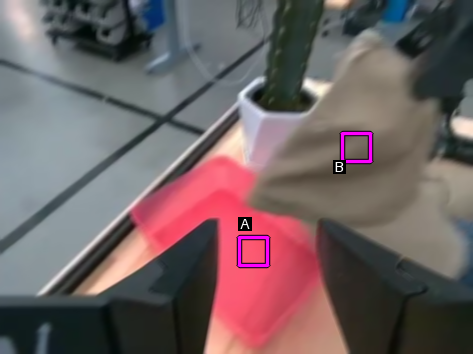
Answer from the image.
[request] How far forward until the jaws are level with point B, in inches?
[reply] 4.3
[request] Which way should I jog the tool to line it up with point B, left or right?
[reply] right
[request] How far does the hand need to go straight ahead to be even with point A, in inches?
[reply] 13.0
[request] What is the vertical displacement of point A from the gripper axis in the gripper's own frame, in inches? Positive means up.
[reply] -8.5
